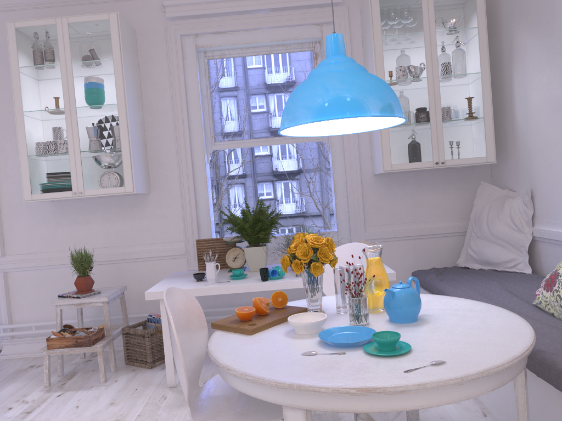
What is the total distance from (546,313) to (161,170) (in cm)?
287

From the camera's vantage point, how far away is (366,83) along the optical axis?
1.94 meters

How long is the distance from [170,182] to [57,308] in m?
1.25

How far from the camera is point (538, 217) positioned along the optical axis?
10.6 feet

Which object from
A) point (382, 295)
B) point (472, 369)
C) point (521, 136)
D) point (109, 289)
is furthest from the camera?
point (109, 289)

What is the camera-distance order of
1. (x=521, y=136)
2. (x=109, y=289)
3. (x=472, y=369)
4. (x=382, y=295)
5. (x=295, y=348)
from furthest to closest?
(x=109, y=289) > (x=521, y=136) > (x=382, y=295) > (x=295, y=348) > (x=472, y=369)

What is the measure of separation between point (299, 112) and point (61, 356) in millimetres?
2568

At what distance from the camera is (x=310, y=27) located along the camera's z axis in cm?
390

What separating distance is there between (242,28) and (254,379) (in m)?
3.16

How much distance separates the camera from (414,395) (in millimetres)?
1262

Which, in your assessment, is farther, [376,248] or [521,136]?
[521,136]

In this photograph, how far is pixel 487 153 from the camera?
349 cm

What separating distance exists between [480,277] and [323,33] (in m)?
2.21

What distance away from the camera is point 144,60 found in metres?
3.89

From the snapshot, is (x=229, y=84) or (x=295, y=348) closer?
(x=295, y=348)

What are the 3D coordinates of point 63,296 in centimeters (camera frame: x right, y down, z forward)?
(-154, 61, 346)

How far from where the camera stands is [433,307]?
6.48 ft

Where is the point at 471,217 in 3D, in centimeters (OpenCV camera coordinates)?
(147, 5, 374)

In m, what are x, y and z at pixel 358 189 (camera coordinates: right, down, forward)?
(0.62, -0.16, 3.90)

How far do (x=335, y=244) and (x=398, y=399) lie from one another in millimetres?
2697

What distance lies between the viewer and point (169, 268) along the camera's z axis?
3944mm

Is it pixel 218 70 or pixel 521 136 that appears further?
pixel 218 70

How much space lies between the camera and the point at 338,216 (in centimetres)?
395
